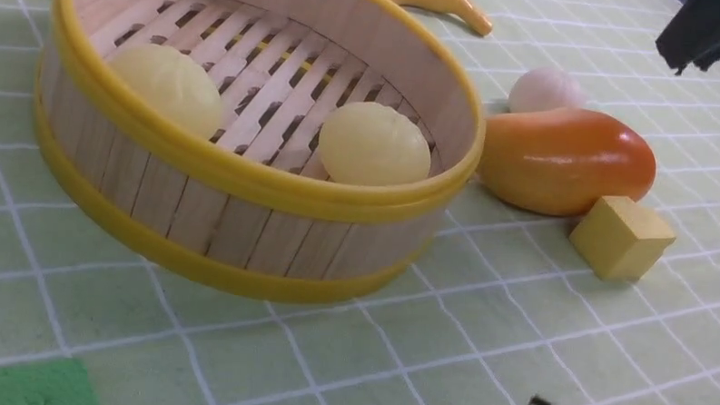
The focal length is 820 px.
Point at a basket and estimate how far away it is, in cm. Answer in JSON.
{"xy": [224, 205], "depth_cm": 33.1}
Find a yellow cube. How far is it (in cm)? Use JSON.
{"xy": [620, 237], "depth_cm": 45.0}
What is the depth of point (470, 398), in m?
0.367
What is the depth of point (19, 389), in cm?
25.4
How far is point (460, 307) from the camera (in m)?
0.408
